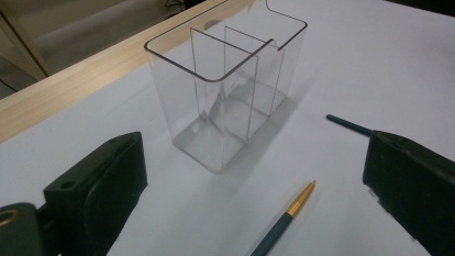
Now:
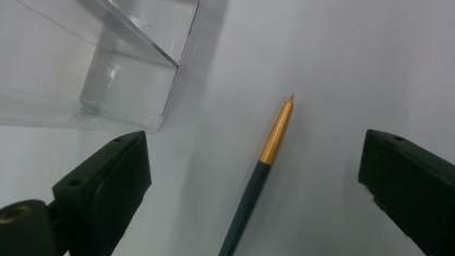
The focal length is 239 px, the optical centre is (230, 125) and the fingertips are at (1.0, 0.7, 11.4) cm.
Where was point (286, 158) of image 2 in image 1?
[303, 221]
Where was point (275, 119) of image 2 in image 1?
[302, 189]
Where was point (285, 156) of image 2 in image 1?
[303, 219]
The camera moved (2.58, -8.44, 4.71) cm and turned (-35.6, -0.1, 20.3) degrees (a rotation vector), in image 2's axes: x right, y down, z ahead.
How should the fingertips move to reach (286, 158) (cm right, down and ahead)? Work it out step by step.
Same point in image 1: (303, 221)
Lens distortion: small
Without the rotation = (303, 221) rotated by (35.6, 0.1, -20.3) degrees = (304, 39)
Parallax in y = 39 − 158 = -119 px
Pixels from centre = 39 − 125 = -86 px
Depth = (focal length × move down − pixels from centre × move ahead) ÷ parallax = (239 × (-8.44) − (-86) × 4.71) ÷ (-119) = (-2017.16 − (-405.06)) ÷ (-119) = -1612.1 ÷ (-119) = 13.5 cm
Right of the camera = (x − centre x) × depth ÷ focal length = (286 − 230) × 13.5 ÷ 239 = 3.2 cm
Down from the camera = (y − centre y) × depth ÷ focal length = (158 − 125) × 13.5 ÷ 239 = 1.9 cm
Offset = (right, down, depth) − fingertips = (3.2, 1.9, 13.5) − (1.0, 0.7, 11.4) = (2.2, 1.2, 2.1) cm
If I closed now, would that point be between the fingertips? no
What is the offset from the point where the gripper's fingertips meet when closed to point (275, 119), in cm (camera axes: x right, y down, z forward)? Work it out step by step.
Same point in image 1: (302, 189)
Lens distortion: small
Without the rotation = (302, 189) rotated by (35.6, 0.1, -20.3) degrees = (298, 6)
Parallax in y = 6 − 119 = -113 px
Pixels from centre = 6 − 125 = -119 px
Depth = (focal length × move down − pixels from centre × move ahead) ÷ parallax = (239 × (-8.44) − (-119) × 4.71) ÷ (-113) = (-2017.16 − (-560.49)) ÷ (-113) = -1456.67 ÷ (-113) = 12.9 cm
Right of the camera = (x − centre x) × depth ÷ focal length = (275 − 230) × 12.9 ÷ 239 = 2.4 cm
Down from the camera = (y − centre y) × depth ÷ focal length = (119 − 125) × 12.9 ÷ 239 = -0.3 cm
Offset = (right, down, depth) − fingertips = (2.4, -0.3, 12.9) − (1.0, 0.7, 11.4) = (1.4, -1.0, 1.5) cm
If I closed now, would that point be between the fingertips? no
